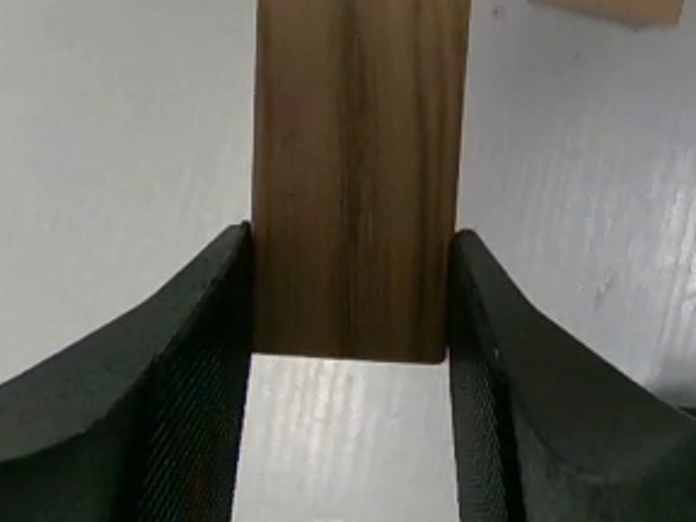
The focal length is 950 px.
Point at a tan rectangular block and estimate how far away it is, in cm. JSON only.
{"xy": [361, 35], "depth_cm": 14.0}
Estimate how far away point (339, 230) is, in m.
0.14
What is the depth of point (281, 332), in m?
0.14
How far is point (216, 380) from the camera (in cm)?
11.0
